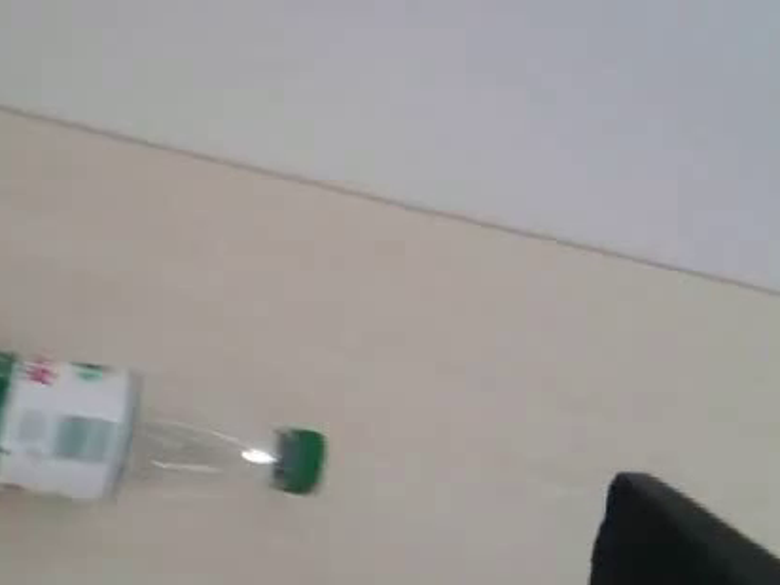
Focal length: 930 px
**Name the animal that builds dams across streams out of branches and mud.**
The beaver

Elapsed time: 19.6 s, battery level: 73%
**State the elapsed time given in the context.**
The elapsed time is 19.6 s.

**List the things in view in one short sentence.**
There is a clear bottle with a green cap, a beige surface, a pale grey area beyond its edge, and part of a black object.

**Tell the distance of the fingers tips to the green-capped bottle at pixel [36, 426]. [cm] Reply in plain English.**
Close to 30.3 centimeters.

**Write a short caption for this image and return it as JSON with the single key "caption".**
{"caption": "A green-capped bottle lying on a beige surface"}

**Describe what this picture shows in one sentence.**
A clear bottle with a green cap and a mostly white label lies on its side on a plain beige surface, with a dark object poking in at the lower right.

